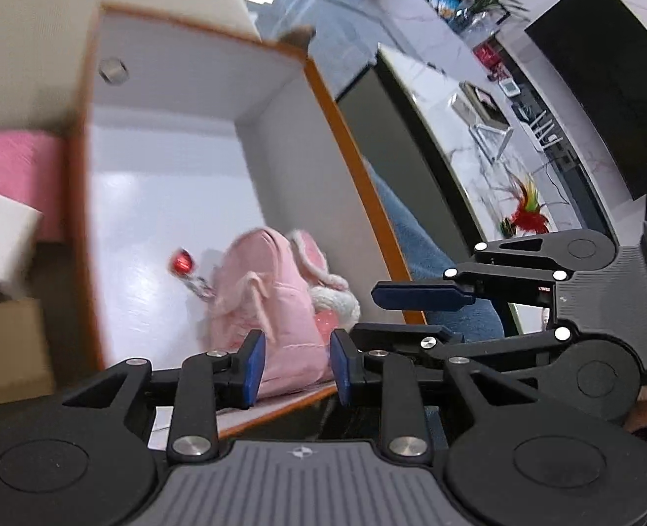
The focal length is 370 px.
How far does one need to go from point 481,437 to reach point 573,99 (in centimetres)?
211.0

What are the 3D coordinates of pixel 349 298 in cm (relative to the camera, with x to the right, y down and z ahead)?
(1.8, 2.4, 24.7)

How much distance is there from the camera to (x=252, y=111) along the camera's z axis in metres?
0.351

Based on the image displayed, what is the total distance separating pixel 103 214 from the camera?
240mm

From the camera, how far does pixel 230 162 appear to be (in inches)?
13.02

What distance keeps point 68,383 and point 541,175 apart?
1.893 meters

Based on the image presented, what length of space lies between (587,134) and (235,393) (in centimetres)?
207.8

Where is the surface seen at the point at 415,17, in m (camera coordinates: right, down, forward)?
(0.603, -1.533, 1.895)

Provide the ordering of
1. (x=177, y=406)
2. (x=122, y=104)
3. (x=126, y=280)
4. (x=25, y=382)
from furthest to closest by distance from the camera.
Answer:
(x=122, y=104) > (x=126, y=280) > (x=25, y=382) > (x=177, y=406)

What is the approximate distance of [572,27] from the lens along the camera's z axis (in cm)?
128.9

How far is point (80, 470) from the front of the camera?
4.5 cm

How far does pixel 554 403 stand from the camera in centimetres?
6.6

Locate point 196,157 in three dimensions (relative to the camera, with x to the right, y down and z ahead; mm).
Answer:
(-114, -95, 310)

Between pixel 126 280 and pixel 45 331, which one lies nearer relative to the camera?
pixel 45 331

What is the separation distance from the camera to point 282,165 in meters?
0.334

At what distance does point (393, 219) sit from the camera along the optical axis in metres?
0.317

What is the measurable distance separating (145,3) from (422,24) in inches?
82.00

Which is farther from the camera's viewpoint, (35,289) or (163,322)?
(163,322)

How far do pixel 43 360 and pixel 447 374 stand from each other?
7.78 inches

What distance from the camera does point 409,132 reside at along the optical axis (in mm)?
698

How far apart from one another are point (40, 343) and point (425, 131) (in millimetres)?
689

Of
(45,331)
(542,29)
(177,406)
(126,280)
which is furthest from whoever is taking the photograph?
(542,29)

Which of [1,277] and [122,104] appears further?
[122,104]
